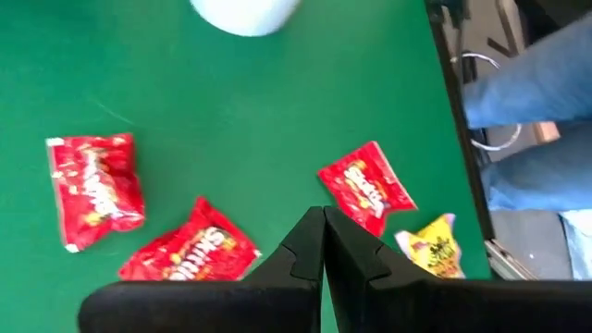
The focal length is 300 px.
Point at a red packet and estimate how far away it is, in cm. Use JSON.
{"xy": [361, 180], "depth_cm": 28.6}
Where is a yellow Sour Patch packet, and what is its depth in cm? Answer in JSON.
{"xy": [430, 248], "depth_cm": 27.8}
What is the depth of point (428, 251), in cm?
27.7
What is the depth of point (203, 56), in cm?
27.5
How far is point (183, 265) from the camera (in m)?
0.225
